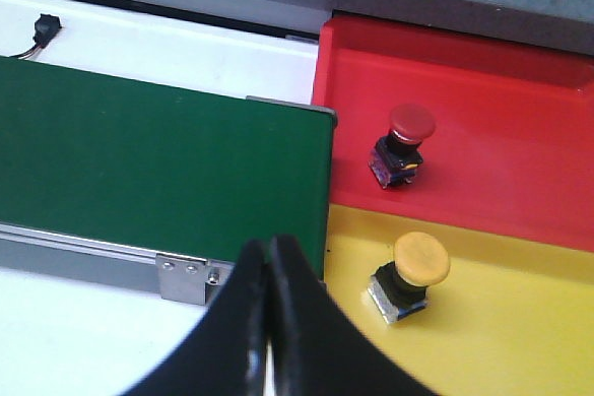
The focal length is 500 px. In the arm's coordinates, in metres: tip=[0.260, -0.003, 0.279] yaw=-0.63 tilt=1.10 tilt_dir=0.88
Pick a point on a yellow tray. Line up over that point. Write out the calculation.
Yellow tray: at (505, 327)
Spot straight below the gripper: below the image
Offset right in the image ~ 0.202 m
Offset up in the image ~ 0.098 m
Image right, in the arm's axes = (cos(yaw), sin(yaw)) = (cos(-0.63), sin(-0.63)) = (0.808, -0.589)
Image up, in the arm's axes = (-sin(yaw), cos(yaw)) = (0.589, 0.808)
Move = offset right * image right + offset up * image up = 0.202 * (0.808, -0.589) + 0.098 * (0.589, 0.808) = (0.221, -0.040) m
New position = tip + move = (0.260, -0.003) + (0.221, -0.040) = (0.481, -0.043) m
Length of the move = sqrt(0.221**2 + (-0.040)**2) = 0.225 m
Already lined up (within 0.02 m)? 0.225 >= 0.02, so no
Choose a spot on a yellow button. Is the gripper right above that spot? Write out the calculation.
Yellow button: at (421, 258)
Spot straight below the gripper: below the image
Offset right in the image ~ 0.117 m
Offset up in the image ~ 0.111 m
Image right, in the arm's axes = (cos(yaw), sin(yaw)) = (cos(-0.63), sin(-0.63)) = (0.808, -0.589)
Image up, in the arm's axes = (-sin(yaw), cos(yaw)) = (0.589, 0.808)
Move = offset right * image right + offset up * image up = 0.117 * (0.808, -0.589) + 0.111 * (0.589, 0.808) = (0.160, 0.021) m
New position = tip + move = (0.260, -0.003) + (0.160, 0.021) = (0.420, 0.018) m
Length of the move = sqrt(0.160**2 + 0.021**2) = 0.161 m
Lined up (within 0.02 m)? 0.161 >= 0.02, so no
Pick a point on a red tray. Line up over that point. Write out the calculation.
Red tray: at (507, 170)
Spot straight below the gripper: below the image
Offset right in the image ~ 0.254 m
Offset up in the image ~ 0.249 m
Image right, in the arm's axes = (cos(yaw), sin(yaw)) = (cos(-0.63), sin(-0.63)) = (0.808, -0.589)
Image up, in the arm's axes = (-sin(yaw), cos(yaw)) = (0.589, 0.808)
Move = offset right * image right + offset up * image up = 0.254 * (0.808, -0.589) + 0.249 * (0.589, 0.808) = (0.352, 0.052) m
New position = tip + move = (0.260, -0.003) + (0.352, 0.052) = (0.612, 0.049) m
Length of the move = sqrt(0.352**2 + 0.052**2) = 0.356 m
Already lined up (within 0.02 m)? 0.356 >= 0.02, so no
